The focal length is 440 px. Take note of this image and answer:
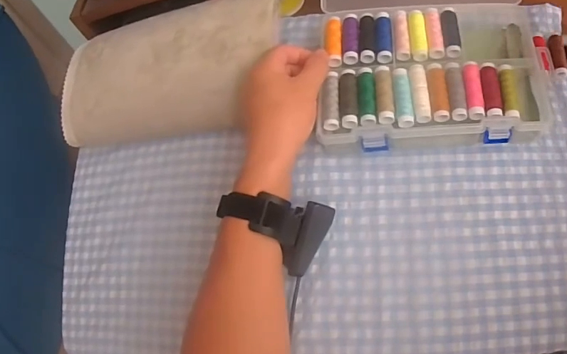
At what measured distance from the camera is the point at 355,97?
42.0 centimetres

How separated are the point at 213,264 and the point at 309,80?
18.8 centimetres

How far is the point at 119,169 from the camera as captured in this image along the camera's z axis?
526 millimetres

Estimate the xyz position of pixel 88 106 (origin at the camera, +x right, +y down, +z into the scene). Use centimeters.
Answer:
(-24.2, -8.3, 49.1)

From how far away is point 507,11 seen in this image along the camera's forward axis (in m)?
0.46

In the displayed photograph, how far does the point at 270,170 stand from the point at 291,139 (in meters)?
0.04

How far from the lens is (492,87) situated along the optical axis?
387mm

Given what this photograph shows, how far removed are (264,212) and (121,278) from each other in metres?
0.22

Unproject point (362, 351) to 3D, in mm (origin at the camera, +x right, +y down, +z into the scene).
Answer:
(65, 159, 376)

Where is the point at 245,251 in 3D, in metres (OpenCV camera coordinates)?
(-0.033, 0.060, 0.359)

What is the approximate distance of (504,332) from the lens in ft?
1.13

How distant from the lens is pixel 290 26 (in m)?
0.53

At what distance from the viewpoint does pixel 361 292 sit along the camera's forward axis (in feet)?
1.30

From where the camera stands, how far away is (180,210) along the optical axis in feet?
1.57

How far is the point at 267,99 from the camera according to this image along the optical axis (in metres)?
0.40
